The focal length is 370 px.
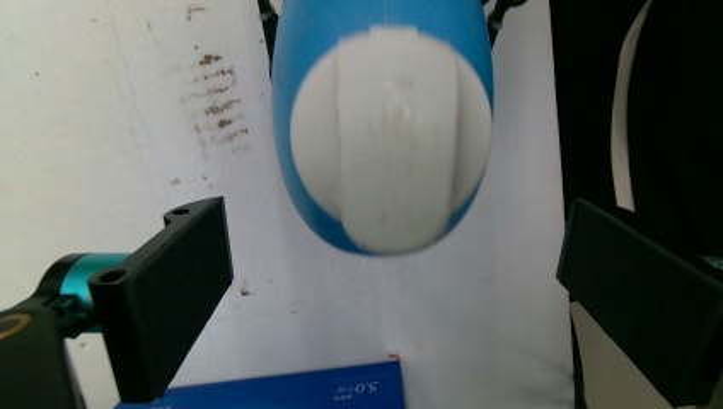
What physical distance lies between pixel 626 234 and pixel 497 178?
206 millimetres

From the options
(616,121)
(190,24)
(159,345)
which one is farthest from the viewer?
(616,121)

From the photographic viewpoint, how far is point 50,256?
0.985 feet

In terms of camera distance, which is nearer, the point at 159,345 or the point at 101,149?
the point at 159,345

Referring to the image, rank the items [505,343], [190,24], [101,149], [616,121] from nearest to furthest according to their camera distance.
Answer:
[190,24], [101,149], [505,343], [616,121]

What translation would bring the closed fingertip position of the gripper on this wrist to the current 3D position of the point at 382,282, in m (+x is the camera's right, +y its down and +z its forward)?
(0.007, 0.054, 0.183)

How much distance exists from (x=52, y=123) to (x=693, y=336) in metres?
0.370

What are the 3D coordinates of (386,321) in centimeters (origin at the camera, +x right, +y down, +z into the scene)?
(2.0, 9.6, 30.4)

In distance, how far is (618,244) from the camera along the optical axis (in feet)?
0.262

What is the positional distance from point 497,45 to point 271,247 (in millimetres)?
223

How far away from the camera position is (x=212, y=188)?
0.284 metres

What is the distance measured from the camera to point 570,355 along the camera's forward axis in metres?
0.307

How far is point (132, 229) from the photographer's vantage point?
11.53 inches

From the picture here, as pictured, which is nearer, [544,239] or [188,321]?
[188,321]

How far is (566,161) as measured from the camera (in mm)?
386

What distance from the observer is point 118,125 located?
27.5cm

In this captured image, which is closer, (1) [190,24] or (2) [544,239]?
(1) [190,24]

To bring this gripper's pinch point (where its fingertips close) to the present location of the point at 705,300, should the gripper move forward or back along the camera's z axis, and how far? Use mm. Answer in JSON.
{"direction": "back", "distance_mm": 52}

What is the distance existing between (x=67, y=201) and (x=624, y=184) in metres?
0.496

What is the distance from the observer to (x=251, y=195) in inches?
11.19

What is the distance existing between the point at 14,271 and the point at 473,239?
375 mm

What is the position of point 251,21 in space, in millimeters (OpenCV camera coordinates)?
(-77, -128, 257)

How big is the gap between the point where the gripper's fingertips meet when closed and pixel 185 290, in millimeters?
60

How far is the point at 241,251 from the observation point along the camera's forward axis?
294 millimetres

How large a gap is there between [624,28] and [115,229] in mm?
478

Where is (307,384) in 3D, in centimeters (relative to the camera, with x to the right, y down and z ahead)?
(-4.3, 14.5, 29.7)

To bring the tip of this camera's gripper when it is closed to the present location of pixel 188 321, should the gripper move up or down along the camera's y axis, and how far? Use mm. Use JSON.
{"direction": "down", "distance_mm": 18}
